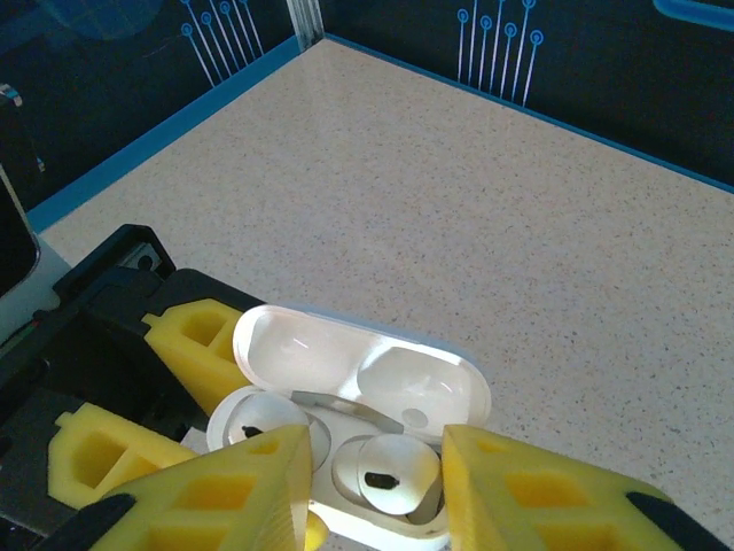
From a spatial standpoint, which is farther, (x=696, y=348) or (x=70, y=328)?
(x=696, y=348)

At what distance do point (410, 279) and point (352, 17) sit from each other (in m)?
0.524

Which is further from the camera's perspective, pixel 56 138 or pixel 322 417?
pixel 56 138

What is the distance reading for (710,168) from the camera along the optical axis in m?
0.513

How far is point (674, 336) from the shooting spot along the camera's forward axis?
405 millimetres

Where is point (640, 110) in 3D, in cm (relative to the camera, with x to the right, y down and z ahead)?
(32.1, -20.0, 52.4)

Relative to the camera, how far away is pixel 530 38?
55.7 cm

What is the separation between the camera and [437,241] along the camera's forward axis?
50.0 centimetres

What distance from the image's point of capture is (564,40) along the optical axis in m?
0.530

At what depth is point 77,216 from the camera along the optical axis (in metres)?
0.607

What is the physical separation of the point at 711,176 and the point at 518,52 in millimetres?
276

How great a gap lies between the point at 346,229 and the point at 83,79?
0.434 meters

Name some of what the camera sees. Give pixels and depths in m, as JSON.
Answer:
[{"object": "open white charging case", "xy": [357, 367], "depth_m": 0.098}]

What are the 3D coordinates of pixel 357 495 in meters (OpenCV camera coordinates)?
(-0.002, 0.043, 0.089)

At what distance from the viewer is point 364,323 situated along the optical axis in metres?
0.097

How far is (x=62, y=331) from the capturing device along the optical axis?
116 millimetres

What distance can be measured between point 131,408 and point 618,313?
424 millimetres

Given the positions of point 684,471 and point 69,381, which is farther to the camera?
point 684,471
